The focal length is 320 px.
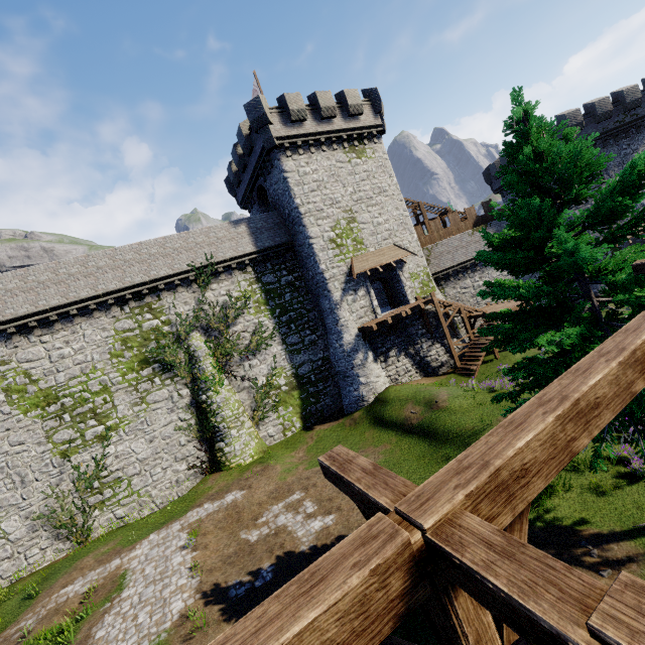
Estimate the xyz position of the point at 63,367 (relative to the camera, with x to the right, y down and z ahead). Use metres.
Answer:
(-15.22, 2.64, 18.98)

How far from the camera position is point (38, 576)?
16.2 meters

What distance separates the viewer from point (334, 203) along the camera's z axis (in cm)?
2417

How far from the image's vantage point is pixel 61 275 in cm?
1898

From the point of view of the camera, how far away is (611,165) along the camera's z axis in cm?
2978

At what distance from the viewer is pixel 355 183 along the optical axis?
989 inches

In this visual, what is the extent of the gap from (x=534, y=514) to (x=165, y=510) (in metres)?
18.5

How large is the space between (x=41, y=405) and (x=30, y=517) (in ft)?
19.7

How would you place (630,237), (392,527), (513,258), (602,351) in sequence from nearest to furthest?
(392,527)
(602,351)
(513,258)
(630,237)

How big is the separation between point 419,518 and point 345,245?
77.4 feet

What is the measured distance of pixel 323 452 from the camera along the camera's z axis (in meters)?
20.8

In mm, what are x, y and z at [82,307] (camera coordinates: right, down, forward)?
(-14510, -882, 19469)

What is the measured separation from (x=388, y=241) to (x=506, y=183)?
59.5 ft

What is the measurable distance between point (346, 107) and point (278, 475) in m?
26.4

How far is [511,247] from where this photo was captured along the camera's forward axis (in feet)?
27.7

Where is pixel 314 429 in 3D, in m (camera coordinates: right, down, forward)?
(-0.56, 7.88, 23.69)

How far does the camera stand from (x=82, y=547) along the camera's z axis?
701 inches

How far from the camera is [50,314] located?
1864cm

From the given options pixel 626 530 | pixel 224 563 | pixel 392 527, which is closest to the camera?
pixel 392 527

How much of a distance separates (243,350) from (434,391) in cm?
1320

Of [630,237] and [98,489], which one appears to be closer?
[98,489]

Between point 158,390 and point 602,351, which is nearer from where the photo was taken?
point 602,351

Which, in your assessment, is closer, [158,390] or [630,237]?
[158,390]
